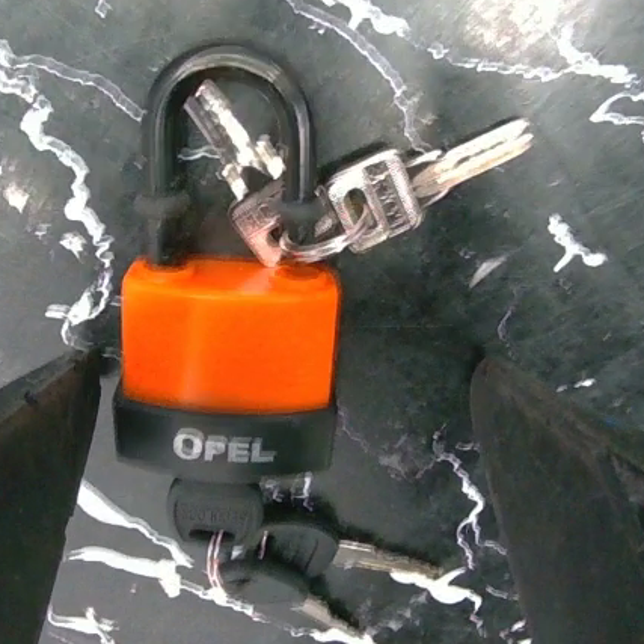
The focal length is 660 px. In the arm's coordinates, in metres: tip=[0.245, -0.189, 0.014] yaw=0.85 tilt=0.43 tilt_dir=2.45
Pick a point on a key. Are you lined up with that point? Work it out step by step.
Key: at (263, 582)
Where the gripper would land: (282, 365)
Offset right in the image ≈ -0.005 m
Offset up in the image ≈ -0.061 m
Image right, in the arm's axes = (cos(yaw), sin(yaw)) = (cos(0.85), sin(0.85)) = (0.660, 0.751)
Image up, in the arm's axes = (-sin(yaw), cos(yaw)) = (-0.751, 0.660)
Move = offset right × image right + offset up × image up = -0.005 × (0.660, 0.751) + (-0.061) × (-0.751, 0.660) = (0.043, -0.044) m
New position = tip + move = (0.245, -0.189) + (0.043, -0.044) = (0.288, -0.233) m
Length of the move = √(0.043² + (-0.044)²) = 0.062 m
Lined up (within 0.02 m)? 0.062 ≥ 0.02, so no
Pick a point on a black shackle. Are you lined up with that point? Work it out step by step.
Black shackle: at (226, 59)
Where the gripper would land: (282, 365)
Offset right in the image ≈ -0.010 m
Offset up in the image ≈ 0.067 m
Image right, in the arm's axes = (cos(yaw), sin(yaw)) = (cos(0.85), sin(0.85)) = (0.660, 0.751)
Image up, in the arm's axes = (-sin(yaw), cos(yaw)) = (-0.751, 0.660)
Move = offset right × image right + offset up × image up = -0.010 × (0.660, 0.751) + 0.067 × (-0.751, 0.660) = (-0.057, 0.037) m
New position = tip + move = (0.245, -0.189) + (-0.057, 0.037) = (0.188, -0.152) m
Length of the move = √((-0.057)² + 0.037²) = 0.068 m
Lined up (within 0.02 m)? 0.068 ≥ 0.02, so no
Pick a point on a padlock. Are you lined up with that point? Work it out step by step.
Padlock: at (226, 386)
Where the gripper would land: (282, 365)
Offset right in the image ≈ -0.011 m
Offset up in the image ≈ 0.008 m (measured in the arm's xy plane; from this camera angle, the point appears below the landing spot)
Image right, in the arm's axes = (cos(yaw), sin(yaw)) = (cos(0.85), sin(0.85)) = (0.660, 0.751)
Image up, in the arm's axes = (-sin(yaw), cos(yaw)) = (-0.751, 0.660)
Move = offset right × image right + offset up × image up = -0.011 × (0.660, 0.751) + 0.008 × (-0.751, 0.660) = (-0.013, -0.003) m
New position = tip + move = (0.245, -0.189) + (-0.013, -0.003) = (0.232, -0.192) m
Length of the move = √((-0.013)² + (-0.003)²) = 0.013 m
Lined up (within 0.02 m)? 0.013 < 0.02, so yes
